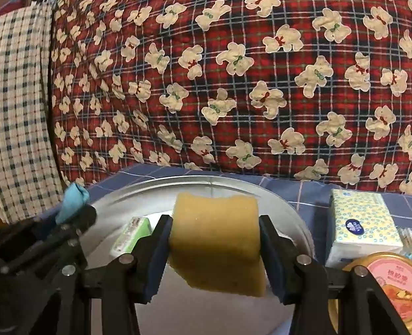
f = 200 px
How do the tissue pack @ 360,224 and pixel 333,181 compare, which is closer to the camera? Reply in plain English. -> Should be the tissue pack @ 360,224.
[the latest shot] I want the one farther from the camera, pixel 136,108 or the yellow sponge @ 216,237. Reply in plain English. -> The farther one is pixel 136,108.
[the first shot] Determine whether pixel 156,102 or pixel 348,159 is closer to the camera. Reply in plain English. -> Should be pixel 348,159.
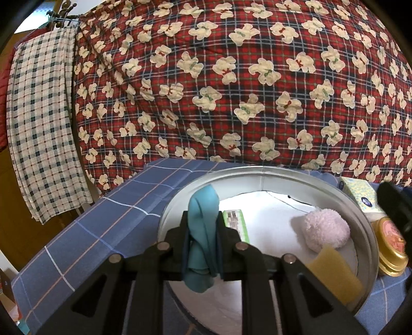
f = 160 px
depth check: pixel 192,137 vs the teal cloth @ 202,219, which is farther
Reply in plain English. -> Pixel 192,137 is the more distant one.
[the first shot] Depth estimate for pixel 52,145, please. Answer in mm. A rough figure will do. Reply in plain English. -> Pixel 52,145 sits about 706 mm away.
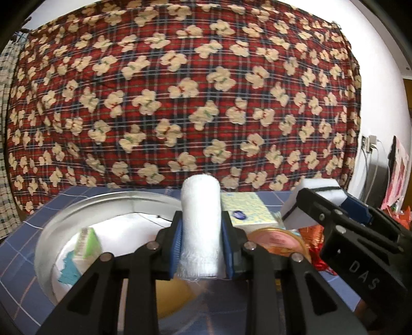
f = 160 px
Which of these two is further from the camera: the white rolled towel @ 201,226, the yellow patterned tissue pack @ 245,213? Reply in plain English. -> The yellow patterned tissue pack is the farther one.
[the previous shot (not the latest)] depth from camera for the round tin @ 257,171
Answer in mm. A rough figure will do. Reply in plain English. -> Its depth is about 273 mm.
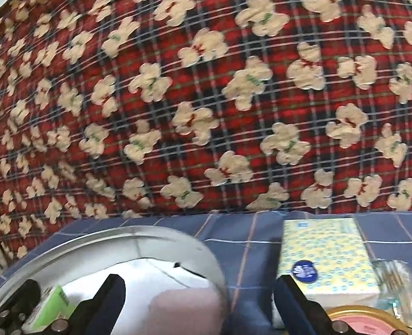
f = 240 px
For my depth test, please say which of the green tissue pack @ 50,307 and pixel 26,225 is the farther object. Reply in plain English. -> The farther one is pixel 26,225.
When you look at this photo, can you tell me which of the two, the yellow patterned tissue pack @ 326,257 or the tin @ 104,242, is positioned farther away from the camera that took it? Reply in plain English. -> The tin is more distant.
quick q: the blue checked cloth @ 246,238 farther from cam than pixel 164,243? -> yes
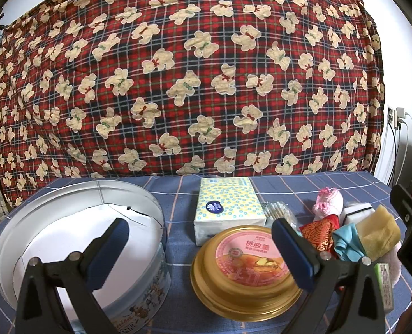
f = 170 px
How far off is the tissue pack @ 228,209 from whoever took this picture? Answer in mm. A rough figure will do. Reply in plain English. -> That's 221 mm.
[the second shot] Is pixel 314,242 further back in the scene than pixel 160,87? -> no
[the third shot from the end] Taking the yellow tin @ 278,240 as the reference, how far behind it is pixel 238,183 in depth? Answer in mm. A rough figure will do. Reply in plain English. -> The gap is 304 mm.
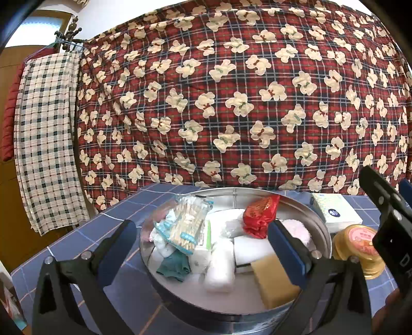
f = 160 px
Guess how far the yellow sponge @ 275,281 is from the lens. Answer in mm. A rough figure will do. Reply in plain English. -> I'd say 119 mm.
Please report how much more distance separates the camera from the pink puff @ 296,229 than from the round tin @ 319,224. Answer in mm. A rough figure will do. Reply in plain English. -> 29 mm more distance.
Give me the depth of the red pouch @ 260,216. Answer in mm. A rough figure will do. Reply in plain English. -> 233 mm, roughly.
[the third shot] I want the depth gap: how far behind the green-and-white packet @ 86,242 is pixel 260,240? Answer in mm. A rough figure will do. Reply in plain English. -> Pixel 260,240 is 46 mm farther back.
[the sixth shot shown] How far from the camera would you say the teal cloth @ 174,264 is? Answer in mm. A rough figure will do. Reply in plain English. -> I'd say 186 mm.
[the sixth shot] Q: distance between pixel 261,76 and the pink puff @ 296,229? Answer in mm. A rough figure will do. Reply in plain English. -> Around 383 mm, point to point.
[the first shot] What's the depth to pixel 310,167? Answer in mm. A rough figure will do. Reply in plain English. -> It's about 389 mm away.
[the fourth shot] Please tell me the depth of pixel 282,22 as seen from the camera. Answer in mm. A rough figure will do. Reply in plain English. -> I'd estimate 296 mm.
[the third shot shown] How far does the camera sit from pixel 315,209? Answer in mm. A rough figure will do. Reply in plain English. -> 96 mm, roughly.
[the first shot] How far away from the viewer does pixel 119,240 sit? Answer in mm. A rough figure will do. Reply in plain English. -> Roughly 189 mm.
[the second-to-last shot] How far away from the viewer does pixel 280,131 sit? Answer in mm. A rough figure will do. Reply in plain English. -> Around 428 mm.
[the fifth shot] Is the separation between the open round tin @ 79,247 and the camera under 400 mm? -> yes
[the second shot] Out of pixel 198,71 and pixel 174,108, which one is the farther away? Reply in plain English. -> That would be pixel 174,108.
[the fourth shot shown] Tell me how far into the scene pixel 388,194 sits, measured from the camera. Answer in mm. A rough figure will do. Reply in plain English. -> That's 340 mm.
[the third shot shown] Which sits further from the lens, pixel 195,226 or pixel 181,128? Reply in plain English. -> Pixel 181,128 is farther.
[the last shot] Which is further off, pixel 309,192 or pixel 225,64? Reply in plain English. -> Pixel 309,192 is deeper.
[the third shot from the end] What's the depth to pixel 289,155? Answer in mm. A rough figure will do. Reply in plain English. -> It's about 362 mm away.
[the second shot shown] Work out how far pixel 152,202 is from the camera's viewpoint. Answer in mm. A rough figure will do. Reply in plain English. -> 288 mm, roughly.
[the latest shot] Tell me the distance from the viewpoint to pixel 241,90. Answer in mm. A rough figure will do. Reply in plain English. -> That's 380 mm.
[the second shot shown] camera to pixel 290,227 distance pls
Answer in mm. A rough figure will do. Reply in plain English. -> It's about 206 mm away.
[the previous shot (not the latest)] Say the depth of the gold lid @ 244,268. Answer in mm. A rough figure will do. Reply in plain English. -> Around 130 mm.
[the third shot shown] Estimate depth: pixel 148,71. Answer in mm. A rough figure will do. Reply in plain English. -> The camera is 333 mm from pixel 148,71.
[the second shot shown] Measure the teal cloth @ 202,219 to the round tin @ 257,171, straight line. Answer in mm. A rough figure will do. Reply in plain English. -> My estimate is 206 mm.
